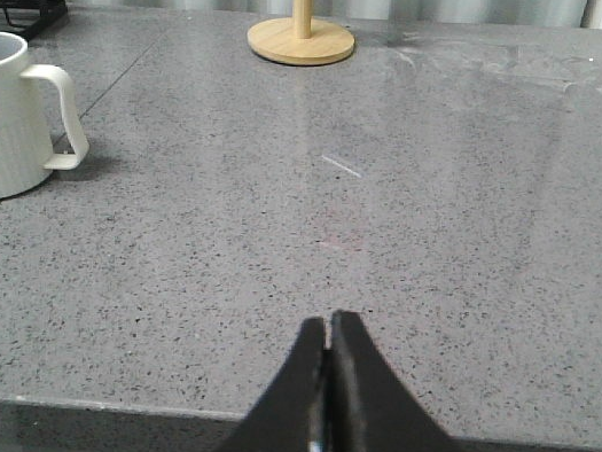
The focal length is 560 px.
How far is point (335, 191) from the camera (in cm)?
42.7
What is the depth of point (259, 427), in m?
0.07
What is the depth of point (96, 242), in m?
0.37
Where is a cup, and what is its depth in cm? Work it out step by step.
Location: (9, 157)
Edge pixels: (26, 44), (26, 189)
Size in pixels = 189 - 44 = 145 px
True size: about 10.1 cm
Distance from the camera = focal length * true size / size in pixels = 560 * 10.1 / 145 = 39.0 cm
